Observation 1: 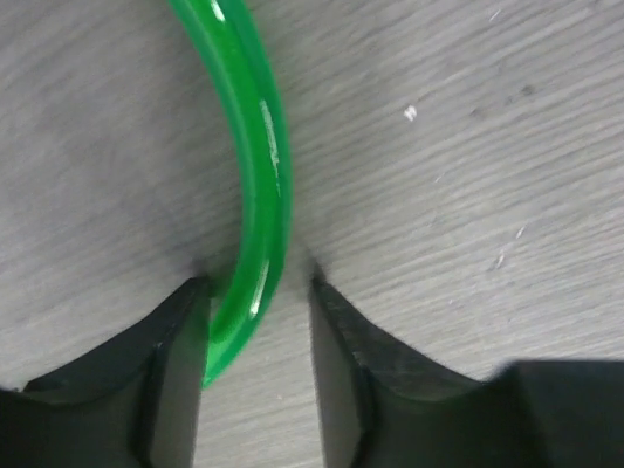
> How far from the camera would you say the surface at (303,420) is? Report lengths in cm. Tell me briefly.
Around 20.4 cm.
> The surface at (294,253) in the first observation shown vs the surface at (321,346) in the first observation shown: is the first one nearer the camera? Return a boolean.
false
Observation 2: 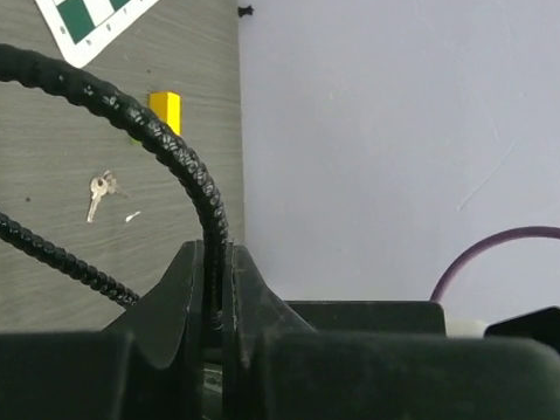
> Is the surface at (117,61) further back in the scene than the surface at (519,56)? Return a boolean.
false
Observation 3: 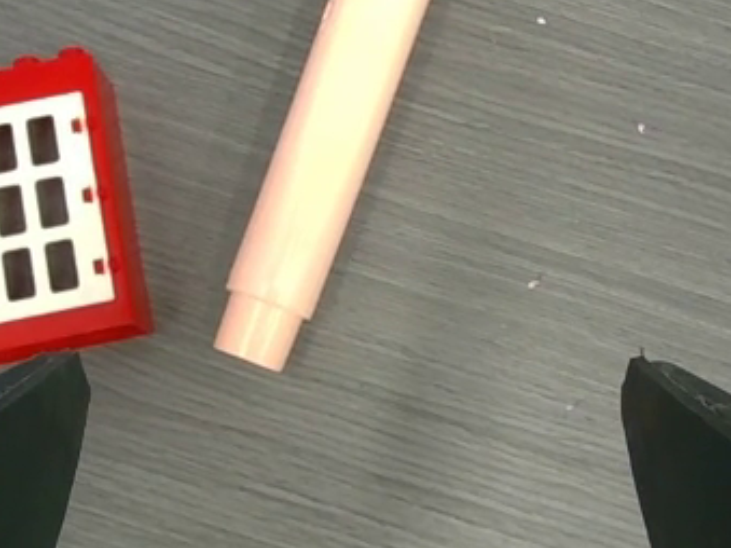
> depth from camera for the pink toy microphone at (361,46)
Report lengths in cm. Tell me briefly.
31.8 cm from the camera.
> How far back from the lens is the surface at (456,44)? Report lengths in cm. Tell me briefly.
Somewhere near 35.3 cm.
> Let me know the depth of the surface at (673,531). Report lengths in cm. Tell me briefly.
Depth: 12.7 cm.
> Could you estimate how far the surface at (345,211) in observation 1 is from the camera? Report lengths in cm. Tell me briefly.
13.2 cm or so.
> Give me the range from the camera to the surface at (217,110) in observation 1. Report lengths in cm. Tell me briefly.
Estimated at 11.1 cm.
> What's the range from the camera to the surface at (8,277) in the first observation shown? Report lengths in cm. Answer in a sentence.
The surface at (8,277) in the first observation shown sits about 14.2 cm away.
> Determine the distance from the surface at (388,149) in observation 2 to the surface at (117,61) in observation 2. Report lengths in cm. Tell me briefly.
roughly 42.1 cm
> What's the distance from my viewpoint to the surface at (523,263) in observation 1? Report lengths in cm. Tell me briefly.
Depth: 14.9 cm.
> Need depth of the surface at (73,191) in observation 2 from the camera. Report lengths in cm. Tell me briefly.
Around 44.2 cm.
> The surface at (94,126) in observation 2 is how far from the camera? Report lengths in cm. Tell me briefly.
Looks like 46.7 cm.
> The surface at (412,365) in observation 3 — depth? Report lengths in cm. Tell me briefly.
Close to 33.3 cm.
